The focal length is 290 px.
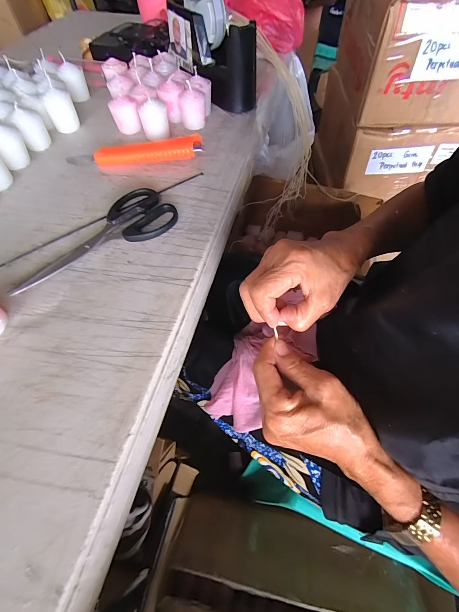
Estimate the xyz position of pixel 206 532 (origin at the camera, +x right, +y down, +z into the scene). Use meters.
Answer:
(-0.041, 0.417, 0.561)

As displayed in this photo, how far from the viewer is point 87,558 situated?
0.184 meters

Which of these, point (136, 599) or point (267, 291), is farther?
point (136, 599)

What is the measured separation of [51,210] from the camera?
0.341 m

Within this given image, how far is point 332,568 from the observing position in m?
0.534

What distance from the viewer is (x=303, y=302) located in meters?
0.256

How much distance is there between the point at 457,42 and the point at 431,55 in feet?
0.135

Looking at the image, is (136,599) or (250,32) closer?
(250,32)

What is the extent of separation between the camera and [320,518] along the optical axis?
397 millimetres

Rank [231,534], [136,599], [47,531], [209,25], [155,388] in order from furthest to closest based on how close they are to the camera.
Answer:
[231,534]
[136,599]
[209,25]
[155,388]
[47,531]

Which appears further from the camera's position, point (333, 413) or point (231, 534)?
point (231, 534)

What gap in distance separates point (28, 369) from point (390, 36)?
753 millimetres

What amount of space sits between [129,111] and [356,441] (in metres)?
0.481

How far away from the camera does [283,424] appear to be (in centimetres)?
21.9

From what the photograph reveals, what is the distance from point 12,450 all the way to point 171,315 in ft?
0.465

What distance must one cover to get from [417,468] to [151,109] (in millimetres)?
478

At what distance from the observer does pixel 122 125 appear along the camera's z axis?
0.420 meters

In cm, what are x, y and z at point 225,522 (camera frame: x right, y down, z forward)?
(-0.5, 41.3, 58.1)

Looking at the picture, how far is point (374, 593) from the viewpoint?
1.661 feet

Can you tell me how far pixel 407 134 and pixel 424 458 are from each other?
73.8 cm

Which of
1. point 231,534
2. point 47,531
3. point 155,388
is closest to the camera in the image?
point 47,531

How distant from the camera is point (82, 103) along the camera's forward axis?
1.612 ft

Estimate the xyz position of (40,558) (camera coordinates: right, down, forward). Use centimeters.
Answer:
(-10.7, 14.4, 17.9)
